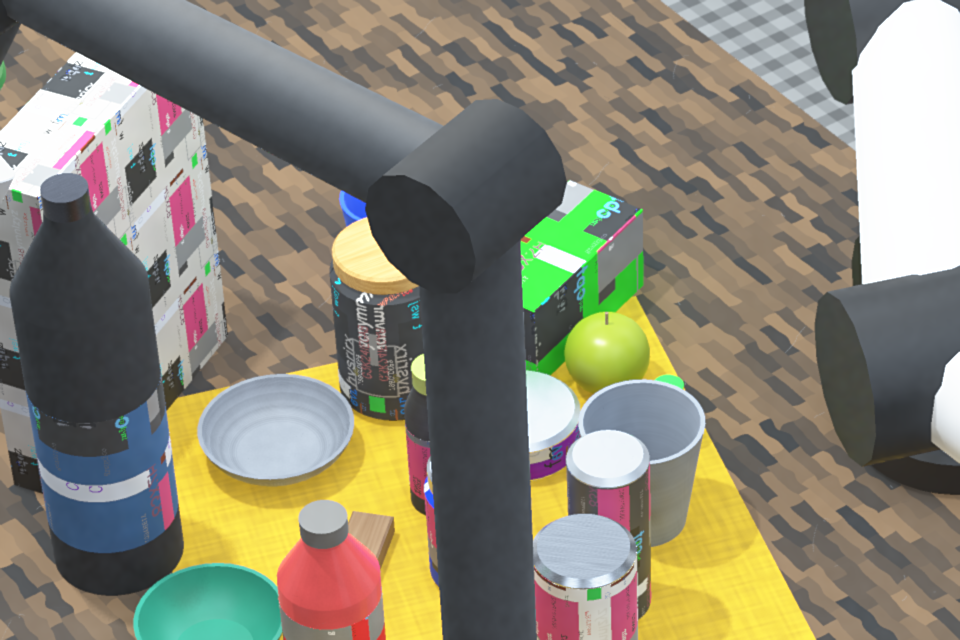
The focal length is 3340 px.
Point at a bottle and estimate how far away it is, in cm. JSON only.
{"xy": [96, 399], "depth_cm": 211.8}
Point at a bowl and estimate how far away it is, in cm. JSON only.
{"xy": [276, 429], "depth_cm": 234.5}
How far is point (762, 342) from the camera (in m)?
2.40
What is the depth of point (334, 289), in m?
2.30
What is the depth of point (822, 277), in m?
2.45
